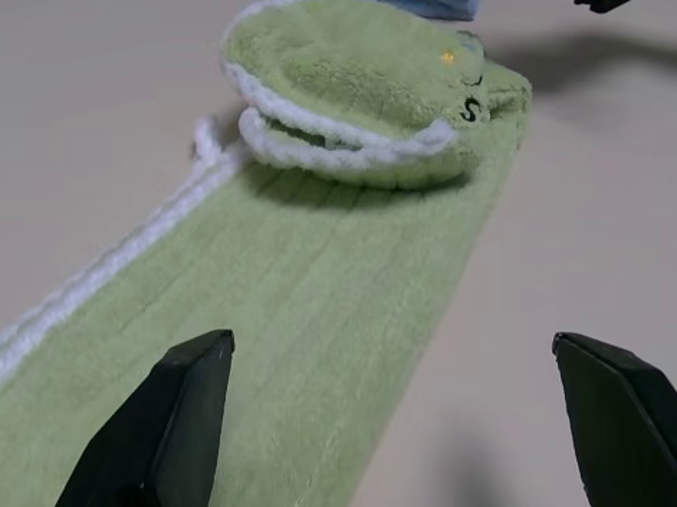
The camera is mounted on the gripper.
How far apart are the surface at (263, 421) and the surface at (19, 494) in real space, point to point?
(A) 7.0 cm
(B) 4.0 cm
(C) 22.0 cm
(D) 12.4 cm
A
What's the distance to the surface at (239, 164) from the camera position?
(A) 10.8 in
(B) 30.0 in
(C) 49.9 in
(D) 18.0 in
A
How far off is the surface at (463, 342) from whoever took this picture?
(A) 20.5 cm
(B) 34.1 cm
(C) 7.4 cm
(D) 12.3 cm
A
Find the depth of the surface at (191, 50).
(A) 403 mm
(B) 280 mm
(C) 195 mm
A
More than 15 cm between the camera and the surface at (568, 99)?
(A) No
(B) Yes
B
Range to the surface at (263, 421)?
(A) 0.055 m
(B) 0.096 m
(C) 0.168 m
C
